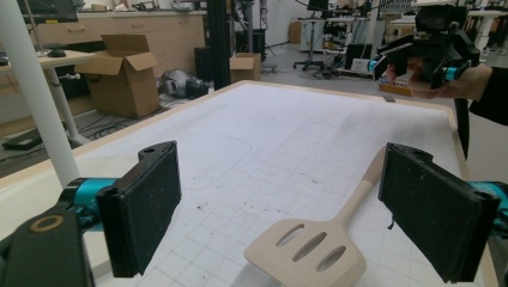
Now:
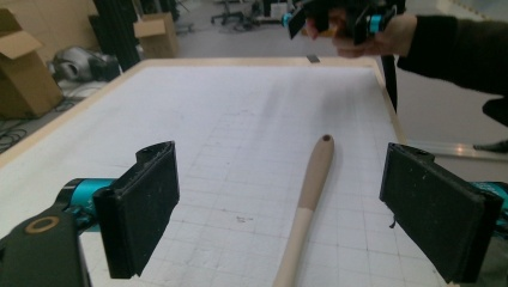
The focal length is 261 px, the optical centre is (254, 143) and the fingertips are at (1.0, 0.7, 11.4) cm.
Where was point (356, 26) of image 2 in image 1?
[434, 74]
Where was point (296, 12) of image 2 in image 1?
[381, 59]
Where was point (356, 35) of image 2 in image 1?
[433, 81]
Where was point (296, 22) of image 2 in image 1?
[381, 66]
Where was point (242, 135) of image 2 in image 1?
[321, 136]
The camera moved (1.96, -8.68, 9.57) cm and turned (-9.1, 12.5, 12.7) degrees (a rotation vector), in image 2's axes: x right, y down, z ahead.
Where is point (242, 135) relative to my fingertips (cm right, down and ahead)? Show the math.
Same point in image 1: (321, 136)
Lens distortion: small
Corrected for the turn = (321, 136) rotated by (9.1, -12.5, -12.7) degrees = (256, 87)
Disparity in y = 87 − 135 = -48 px
Pixels from centre = 87 − 143 = -56 px
Depth = (focal length × move down − pixels from centre × move ahead) / disparity = (261 × (-8.68) − (-56) × 9.57) / (-48) = (-2265.48 − (-535.92)) / (-48) = -1729.56 / (-48) = 36.0 cm
Right of the camera = (x − centre x) × depth / focal length = (242 − 254) × 36.0 / 261 = -1.7 cm
Down from the camera = (y − centre y) × depth / focal length = (135 − 143) × 36.0 / 261 = -1.1 cm
From the fingertips = (right, down, depth) − fingertips = (-1.7, -1.1, 36.0) − (1.0, 0.7, 11.4) = (-2.7, -1.8, 24.6) cm
Between the fingers? no
